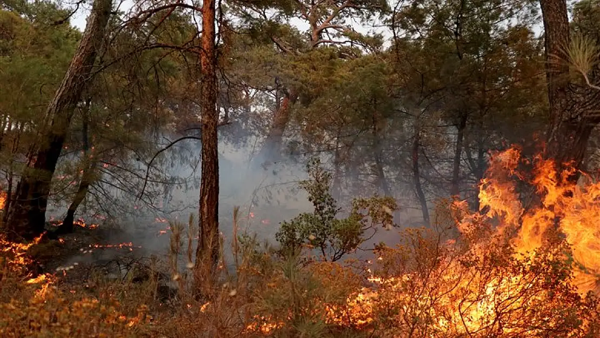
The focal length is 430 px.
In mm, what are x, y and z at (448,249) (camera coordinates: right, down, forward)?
(1996, 1072, 5781)

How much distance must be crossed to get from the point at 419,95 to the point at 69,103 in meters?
9.46

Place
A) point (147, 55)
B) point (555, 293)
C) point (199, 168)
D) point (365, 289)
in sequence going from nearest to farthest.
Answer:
point (555, 293) → point (365, 289) → point (147, 55) → point (199, 168)

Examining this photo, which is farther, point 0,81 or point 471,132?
point 471,132

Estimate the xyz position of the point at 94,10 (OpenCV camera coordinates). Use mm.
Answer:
(-4061, -3146, 8539)

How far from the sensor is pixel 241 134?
21.5 m

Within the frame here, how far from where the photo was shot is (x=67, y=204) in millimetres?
10281

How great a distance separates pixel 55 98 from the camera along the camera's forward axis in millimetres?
8531

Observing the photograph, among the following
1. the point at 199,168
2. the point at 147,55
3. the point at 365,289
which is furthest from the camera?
the point at 199,168

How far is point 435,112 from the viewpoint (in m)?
12.9

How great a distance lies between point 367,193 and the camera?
1609 centimetres

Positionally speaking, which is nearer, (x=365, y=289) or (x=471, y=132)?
(x=365, y=289)

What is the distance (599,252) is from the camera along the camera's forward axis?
17.0 feet

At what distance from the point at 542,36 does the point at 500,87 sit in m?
1.60

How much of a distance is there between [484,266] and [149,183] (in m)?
11.8

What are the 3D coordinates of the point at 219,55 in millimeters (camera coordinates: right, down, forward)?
(-1729, -2433, 9289)

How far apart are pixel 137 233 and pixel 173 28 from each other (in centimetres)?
698

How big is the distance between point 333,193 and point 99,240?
337 inches

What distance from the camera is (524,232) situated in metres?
6.37

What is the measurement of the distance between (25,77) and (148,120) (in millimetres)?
5011

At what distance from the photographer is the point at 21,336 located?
117 inches

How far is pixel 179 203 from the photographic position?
56.3ft

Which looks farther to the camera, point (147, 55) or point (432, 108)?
point (432, 108)
